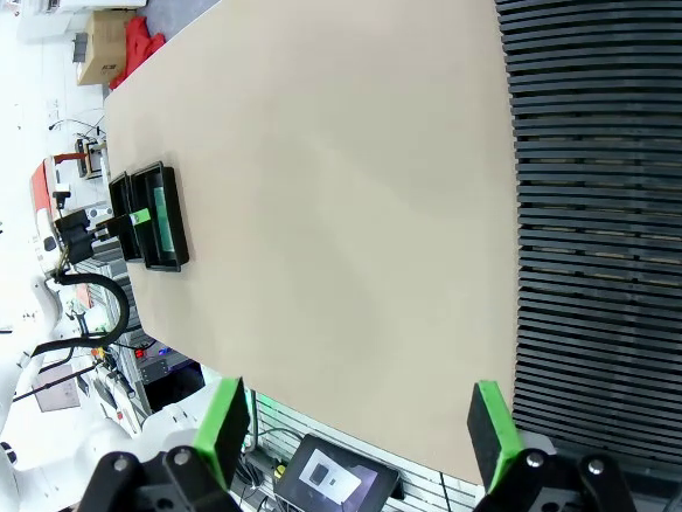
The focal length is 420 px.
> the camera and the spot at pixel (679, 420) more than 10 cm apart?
Yep.
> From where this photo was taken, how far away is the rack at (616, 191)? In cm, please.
About 23.1 cm.
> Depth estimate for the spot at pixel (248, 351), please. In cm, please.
About 63.4 cm.
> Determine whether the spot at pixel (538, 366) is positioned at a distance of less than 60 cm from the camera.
Yep.
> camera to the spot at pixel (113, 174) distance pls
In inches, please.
About 34.7 in.
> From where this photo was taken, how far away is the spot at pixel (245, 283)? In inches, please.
About 23.2 in.
